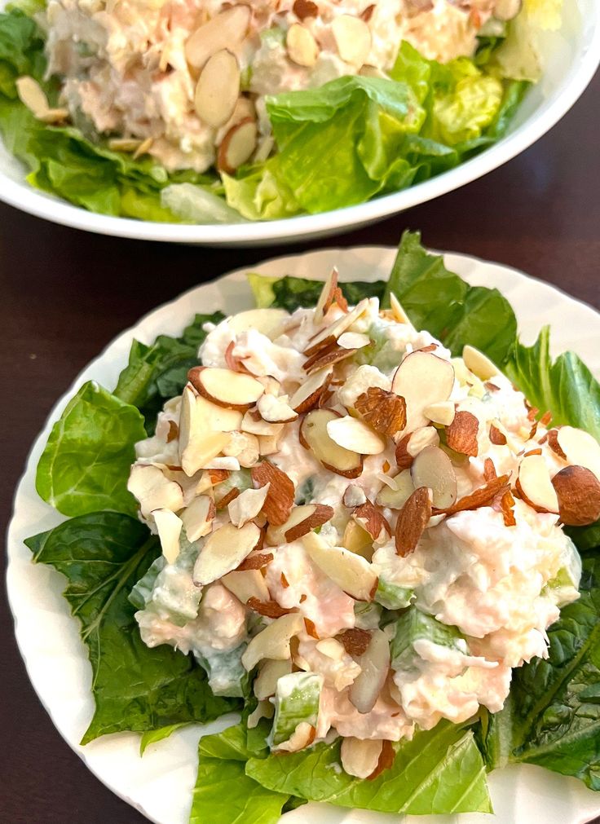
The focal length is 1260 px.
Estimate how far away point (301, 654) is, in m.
0.316
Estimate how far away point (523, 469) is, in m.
0.323
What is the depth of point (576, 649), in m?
0.327
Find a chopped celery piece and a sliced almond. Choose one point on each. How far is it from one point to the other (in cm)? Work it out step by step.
Chopped celery piece: pixel (295, 704), depth: about 30.7 cm
Sliced almond: pixel (371, 672), depth: about 31.2 cm
Offset in the image plane: about 2.0 cm
Depth offset = 31.2 - 30.7 = 0.5 cm
Total distance = sqrt(offset in the image plane^2 + depth offset^2) = sqrt(2.0^2 + 0.5^2) = 2.1 cm
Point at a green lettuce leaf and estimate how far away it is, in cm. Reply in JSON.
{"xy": [397, 787], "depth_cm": 31.3}
